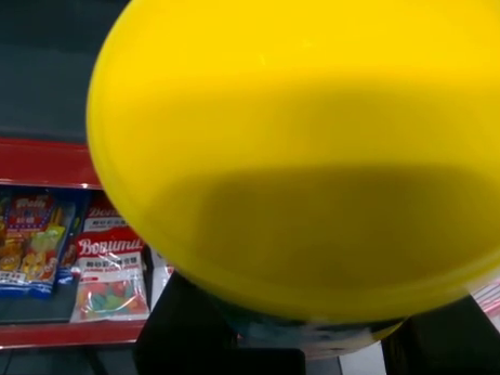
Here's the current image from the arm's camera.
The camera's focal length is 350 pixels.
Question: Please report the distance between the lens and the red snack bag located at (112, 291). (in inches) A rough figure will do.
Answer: Seen from the camera, the red snack bag located at (112, 291) lies at a depth of 25 in.

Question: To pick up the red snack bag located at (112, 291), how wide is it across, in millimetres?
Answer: For the red snack bag located at (112, 291), the width is 106 mm.

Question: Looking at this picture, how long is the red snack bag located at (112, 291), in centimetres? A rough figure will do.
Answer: The real-world length of the red snack bag located at (112, 291) comes to approximately 16 cm.

